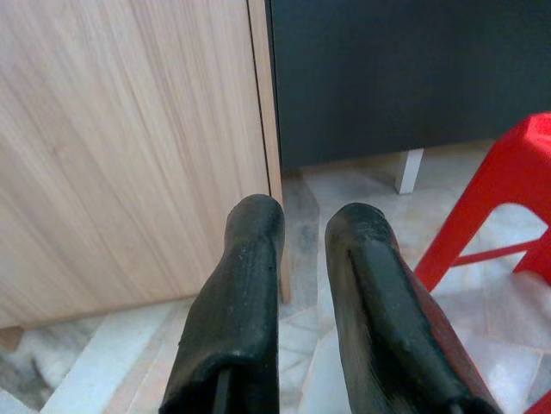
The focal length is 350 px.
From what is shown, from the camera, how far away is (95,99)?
0.39m

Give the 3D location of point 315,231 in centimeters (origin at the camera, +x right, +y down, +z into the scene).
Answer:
(9.0, 6.4, 84.5)

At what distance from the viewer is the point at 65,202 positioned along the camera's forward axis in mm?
477

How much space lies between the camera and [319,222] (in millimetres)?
864

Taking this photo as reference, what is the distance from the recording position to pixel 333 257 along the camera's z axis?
0.09 meters

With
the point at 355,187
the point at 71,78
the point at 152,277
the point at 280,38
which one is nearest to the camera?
the point at 71,78

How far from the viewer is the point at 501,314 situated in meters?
0.68

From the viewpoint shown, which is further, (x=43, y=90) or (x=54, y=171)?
(x=54, y=171)

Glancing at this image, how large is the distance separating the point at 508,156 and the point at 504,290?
18.68 inches

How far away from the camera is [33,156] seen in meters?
0.42

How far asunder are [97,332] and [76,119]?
1.533 ft

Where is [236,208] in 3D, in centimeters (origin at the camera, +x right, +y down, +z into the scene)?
(-1.3, 0.1, 10.6)

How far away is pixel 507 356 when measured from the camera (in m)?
0.62

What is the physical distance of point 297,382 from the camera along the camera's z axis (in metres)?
0.60

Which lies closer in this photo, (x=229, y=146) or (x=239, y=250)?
(x=239, y=250)

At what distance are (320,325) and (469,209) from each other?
0.36 metres

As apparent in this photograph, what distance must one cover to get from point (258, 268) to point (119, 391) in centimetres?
68.0

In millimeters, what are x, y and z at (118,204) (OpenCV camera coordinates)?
(-225, 0, 493)

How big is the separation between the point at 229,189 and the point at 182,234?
0.387 ft

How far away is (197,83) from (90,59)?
10.8 centimetres

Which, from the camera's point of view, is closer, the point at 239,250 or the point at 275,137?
the point at 239,250

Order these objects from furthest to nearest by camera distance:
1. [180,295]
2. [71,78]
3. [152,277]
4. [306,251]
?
[306,251], [180,295], [152,277], [71,78]

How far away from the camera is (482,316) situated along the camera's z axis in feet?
2.24
